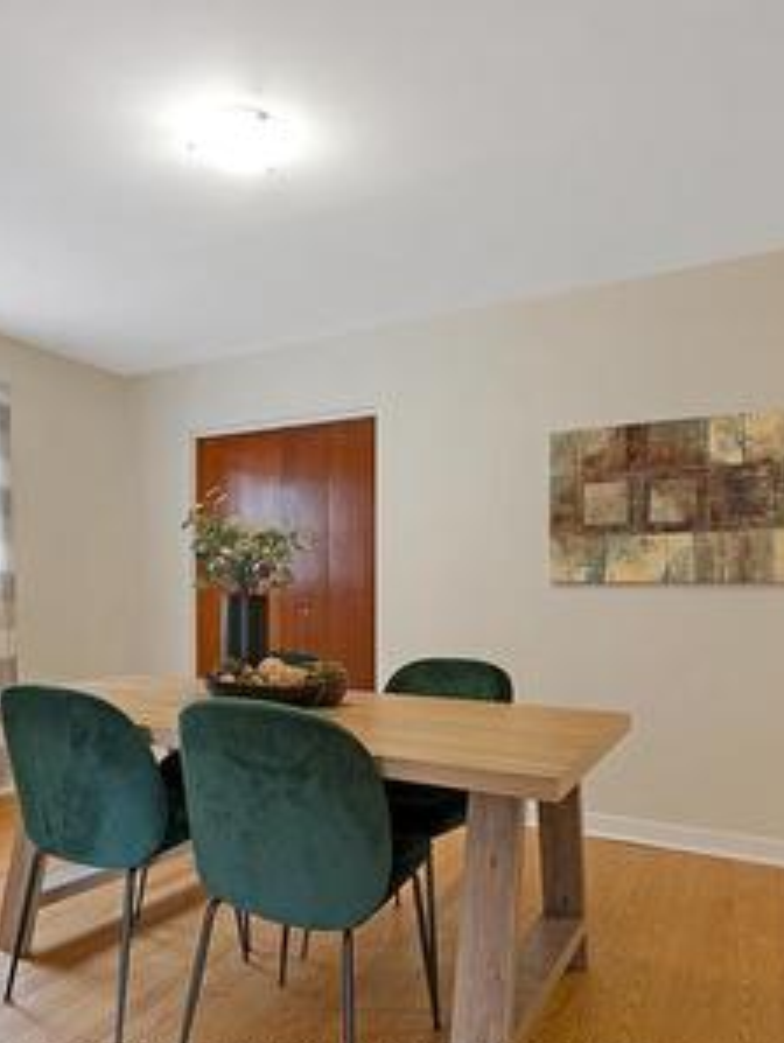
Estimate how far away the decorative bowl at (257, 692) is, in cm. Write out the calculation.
Endpoints: (206, 687), (318, 696)
Real size ≈ 29.1 cm
Apparent size = sqrt((318 - 206)^2 + (696 - 687)^2) = 112 px
Focal length ≈ 820 px
Distance from the camera = focal length * real size / apparent size = 820 * 29.1 / 112 = 213.1 cm
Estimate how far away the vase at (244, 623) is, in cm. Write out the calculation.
Endpoints: (246, 592), (244, 663)
Real size ≈ 20.3 cm
Apparent size = sqrt((246 - 244)^2 + (663 - 592)^2) = 71 px
Distance from the camera = focal length * real size / apparent size = 820 * 20.3 / 71 = 234.5 cm
